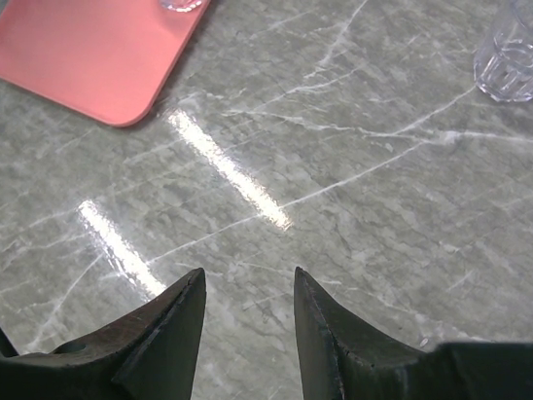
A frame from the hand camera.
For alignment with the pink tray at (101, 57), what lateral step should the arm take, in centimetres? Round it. 17 cm to the left.
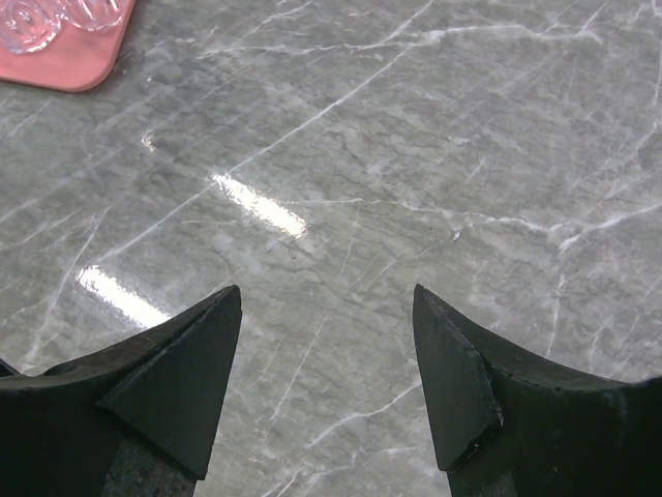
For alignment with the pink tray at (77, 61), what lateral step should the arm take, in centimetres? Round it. 23 cm to the left.
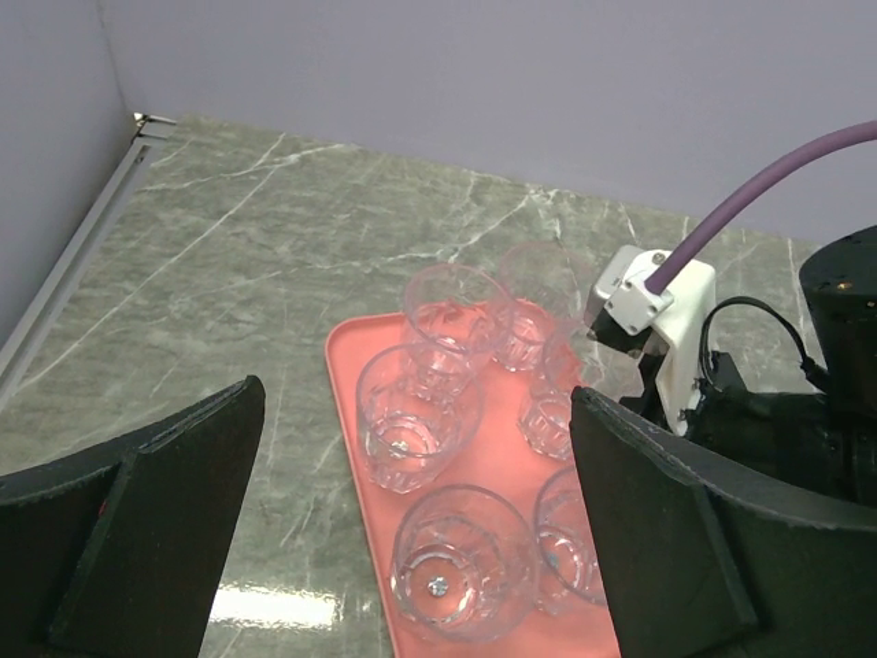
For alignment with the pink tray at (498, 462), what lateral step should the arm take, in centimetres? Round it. 5 cm to the right.
